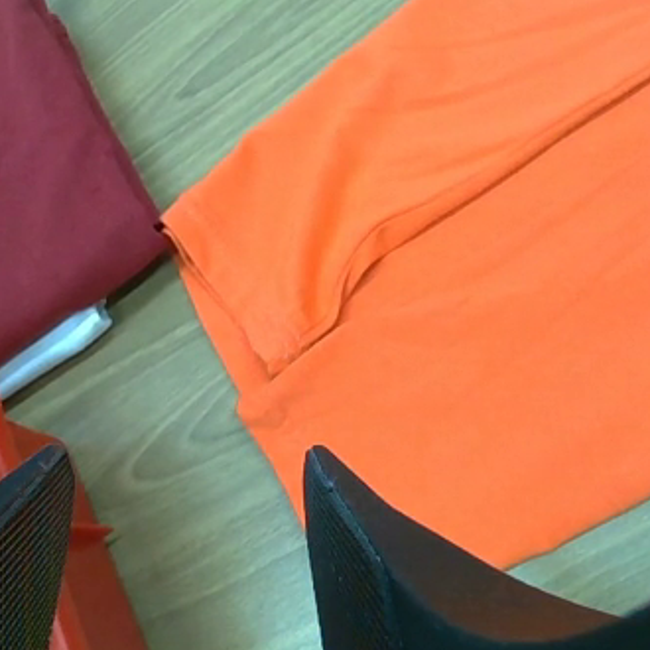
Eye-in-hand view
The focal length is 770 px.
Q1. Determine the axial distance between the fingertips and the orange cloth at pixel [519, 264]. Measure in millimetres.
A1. 135 millimeters

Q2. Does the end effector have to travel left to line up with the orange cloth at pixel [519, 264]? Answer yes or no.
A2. no

